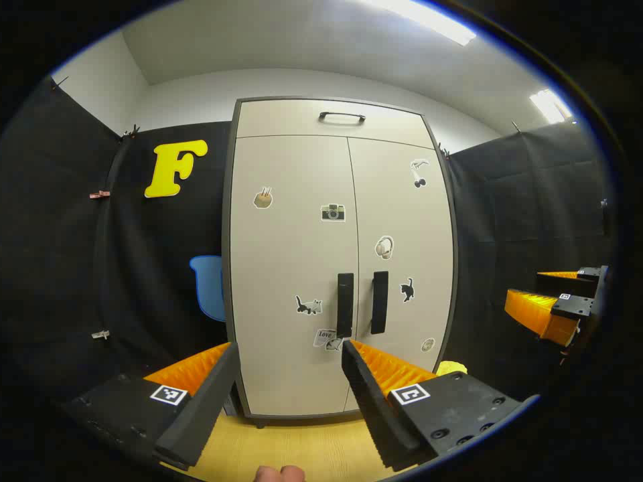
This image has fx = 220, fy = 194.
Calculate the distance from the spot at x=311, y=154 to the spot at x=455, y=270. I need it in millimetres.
458 millimetres
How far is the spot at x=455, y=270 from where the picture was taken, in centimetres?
45.3 centimetres
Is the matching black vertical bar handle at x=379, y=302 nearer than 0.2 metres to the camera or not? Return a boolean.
False
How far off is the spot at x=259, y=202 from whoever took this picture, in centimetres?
40.5 centimetres
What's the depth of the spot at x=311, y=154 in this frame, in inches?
17.0 inches
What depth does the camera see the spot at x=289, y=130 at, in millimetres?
430 millimetres
